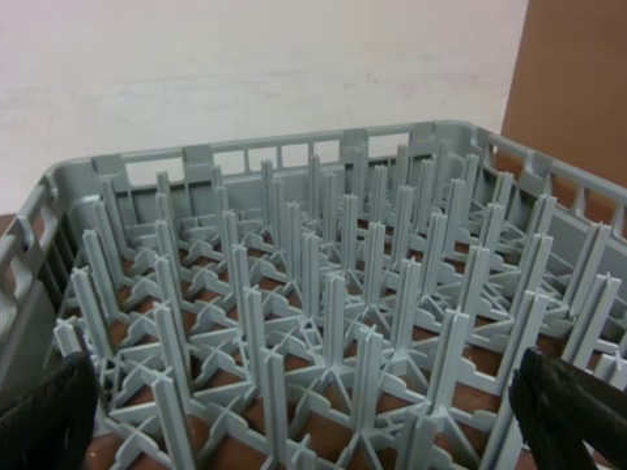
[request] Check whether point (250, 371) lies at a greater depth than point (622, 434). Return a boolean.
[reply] True
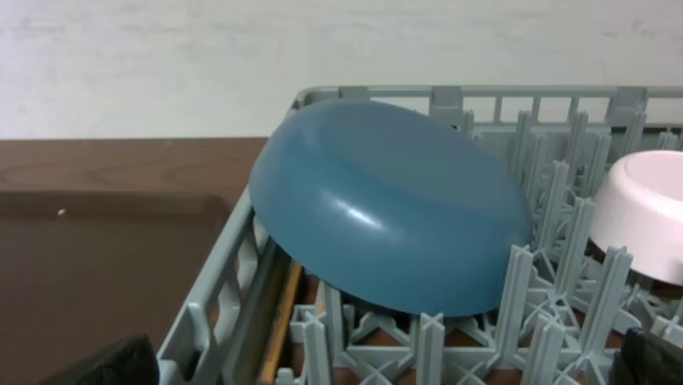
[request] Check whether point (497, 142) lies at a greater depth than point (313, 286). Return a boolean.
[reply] True
